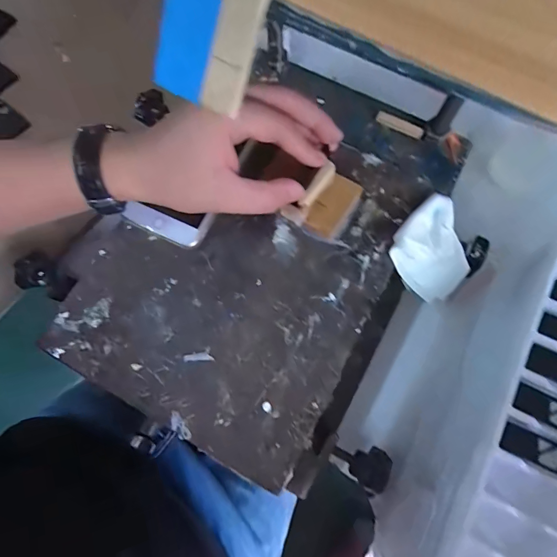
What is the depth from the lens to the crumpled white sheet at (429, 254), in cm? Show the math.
Edges: (453, 202), (392, 263)
Physical span parallel to the image plane ≈ 7.6 cm
Span in the image = √((453 − 392)² + (263 − 202)²) = 86 px
Focal length ≈ 380 px
Depth = focal length × physical span ÷ span in the image = 380 × 7.6 ÷ 86 = 33.6 cm
